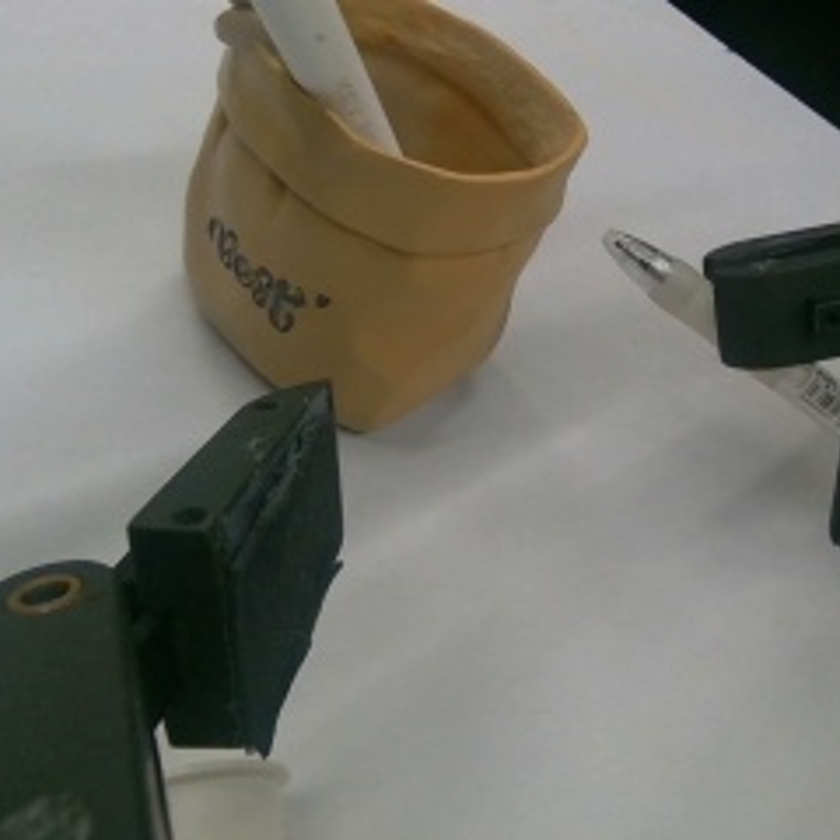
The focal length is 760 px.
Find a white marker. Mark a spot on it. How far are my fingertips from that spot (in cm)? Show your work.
Where the fingertips would meet: at (578, 433), depth: about 11.2 cm
White marker: at (348, 78), depth: about 13.8 cm
Ahead = object depth - fingertip depth = 13.8 - 11.2 = 2.6 cm
Right of the fingertips: about -3.9 cm
Down from the fingertips: about -6.4 cm
Distance = sqrt(ahead^2 + right^2 + down^2) = sqrt(2.6^2 + (-3.9)^2 + (-6.4)^2) = 7.9 cm
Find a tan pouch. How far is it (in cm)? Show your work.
Pixel: (358, 246)
Edges: (208, 130), (515, 275)
Size in pixels = sqrt((515 - 208)^2 + (275 - 130)^2) = 340 px
Physical size: about 7.3 cm
Distance from the camera = focal length * physical size / size in pixels = 760 * 7.3 / 340 = 16.3 cm
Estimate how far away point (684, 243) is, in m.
0.313
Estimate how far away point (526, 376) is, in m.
0.227
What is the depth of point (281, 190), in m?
0.151
